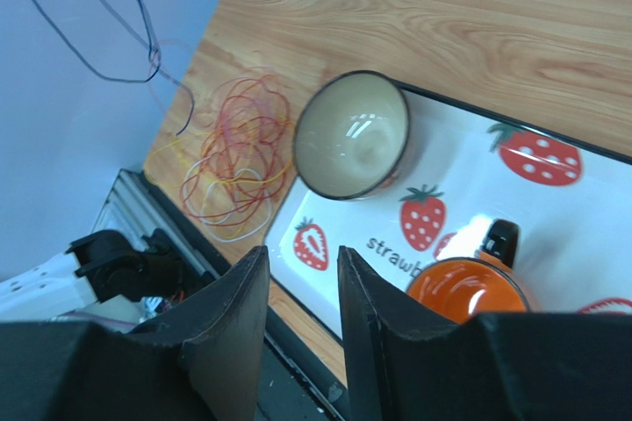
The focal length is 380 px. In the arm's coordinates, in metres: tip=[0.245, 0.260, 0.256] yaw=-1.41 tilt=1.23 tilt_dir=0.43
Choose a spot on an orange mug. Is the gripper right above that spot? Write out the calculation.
Orange mug: at (463, 287)
Where the gripper would land: (436, 277)
Gap right in the picture ≈ 0.014 m
Gap up in the picture ≈ -0.006 m
Picture right, in the arm's axes = (cos(yaw), sin(yaw)) = (cos(-1.41), sin(-1.41)) = (0.160, -0.987)
Picture up, in the arm's axes = (-sin(yaw), cos(yaw)) = (0.987, 0.160)
Move = gap right × picture right + gap up × picture up = 0.014 × (0.160, -0.987) + (-0.006) × (0.987, 0.160) = (-0.004, -0.015) m
New position = tip + move = (0.245, 0.260) + (-0.004, -0.015) = (0.241, 0.245) m
Distance to move = √((-0.004)² + (-0.015)²) = 0.016 m
Lined up (within 0.02 m)? 0.016 < 0.02, so yes
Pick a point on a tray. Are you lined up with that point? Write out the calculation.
Tray: at (594, 210)
Where the gripper would land: (436, 277)
Gap right in the picture ≈ 0.102 m
Gap up in the picture ≈ 0.051 m
Picture right, in the arm's axes = (cos(yaw), sin(yaw)) = (cos(-1.41), sin(-1.41)) = (0.160, -0.987)
Picture up, in the arm's axes = (-sin(yaw), cos(yaw)) = (0.987, 0.160)
Move = gap right × picture right + gap up × picture up = 0.102 × (0.160, -0.987) + 0.051 × (0.987, 0.160) = (0.067, -0.093) m
New position = tip + move = (0.245, 0.260) + (0.067, -0.093) = (0.312, 0.167) m
Distance to move = √(0.067² + (-0.093)²) = 0.115 m
Lined up (within 0.02 m)? 0.115 ≥ 0.02, so no
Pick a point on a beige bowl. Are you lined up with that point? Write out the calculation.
Beige bowl: at (353, 123)
Where the gripper would land: (436, 277)
Gap right in the picture ≈ -0.092 m
Gap up in the picture ≈ 0.175 m
Picture right, in the arm's axes = (cos(yaw), sin(yaw)) = (cos(-1.41), sin(-1.41)) = (0.160, -0.987)
Picture up, in the arm's axes = (-sin(yaw), cos(yaw)) = (0.987, 0.160)
Move = gap right × picture right + gap up × picture up = -0.092 × (0.160, -0.987) + 0.175 × (0.987, 0.160) = (0.158, 0.119) m
New position = tip + move = (0.245, 0.260) + (0.158, 0.119) = (0.403, 0.379) m
Distance to move = √(0.158² + 0.119²) = 0.198 m
Lined up (within 0.02 m)? 0.198 ≥ 0.02, so no
